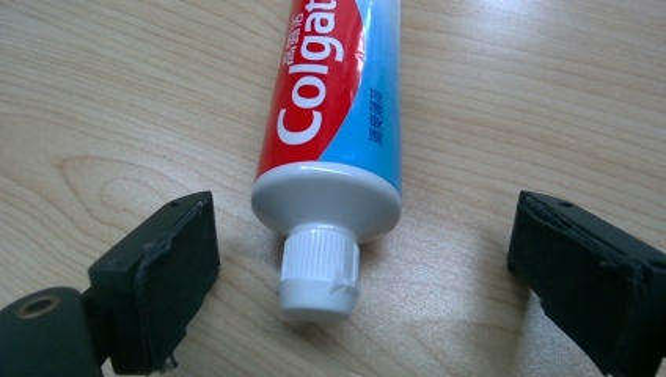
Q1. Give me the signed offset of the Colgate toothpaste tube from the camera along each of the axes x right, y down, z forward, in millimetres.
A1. (-1, -1, 73)

